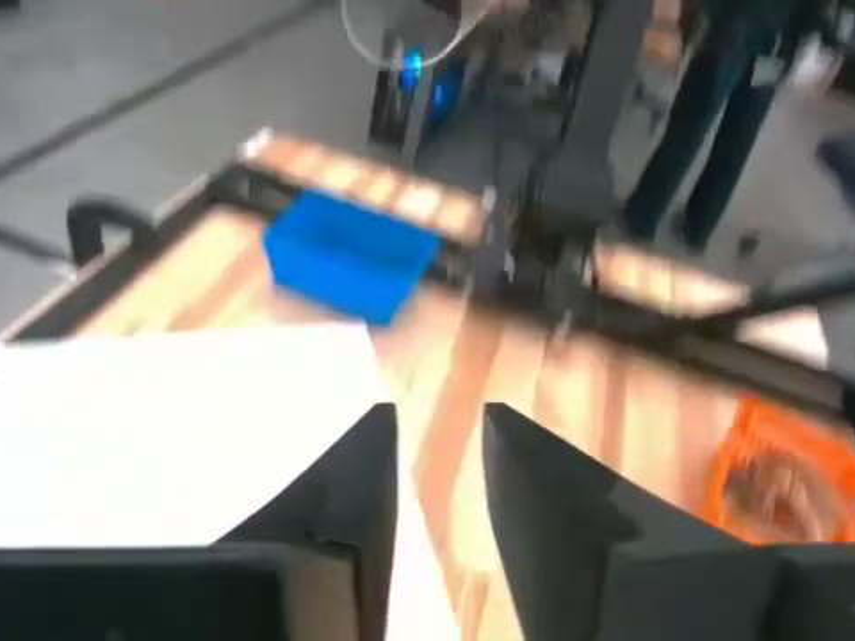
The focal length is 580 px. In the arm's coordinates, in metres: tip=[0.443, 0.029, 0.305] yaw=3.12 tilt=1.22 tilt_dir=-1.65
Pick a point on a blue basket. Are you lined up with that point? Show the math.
Blue basket: pixel (364, 283)
Going straight down, the gripper lands: below the image
Gap right in the image ≈ -0.002 m
Gap up in the image ≈ 0.363 m
Image right, in the arm's axes = (cos(yaw), sin(yaw)) = (cos(3.12), sin(3.12)) = (-1.000, 0.022)
Image up, in the arm's axes = (-sin(yaw), cos(yaw)) = (-0.022, -1.000)
Move = gap right × image right + gap up × image up = -0.002 × (-1.000, 0.022) + 0.363 × (-0.022, -1.000) = (-0.006, -0.363) m
Target = tip + move = (0.443, 0.029) + (-0.006, -0.363) = (0.437, -0.334) m
Distance to move = √((-0.006)² + (-0.363)²) = 0.363 m
Lined up (within 0.02 m)? 0.363 ≥ 0.02, so no
